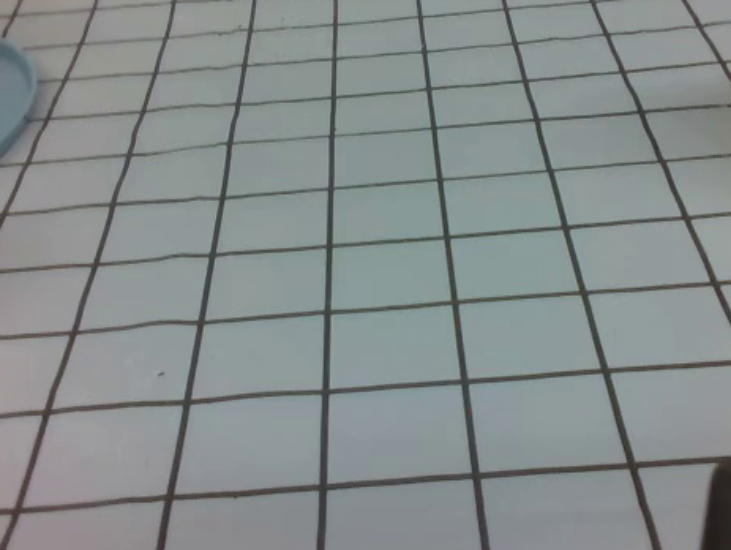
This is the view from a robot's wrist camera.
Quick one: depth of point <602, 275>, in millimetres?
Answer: 374
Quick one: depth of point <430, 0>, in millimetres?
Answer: 569
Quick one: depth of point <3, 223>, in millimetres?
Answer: 439
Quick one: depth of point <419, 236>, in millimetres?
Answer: 404
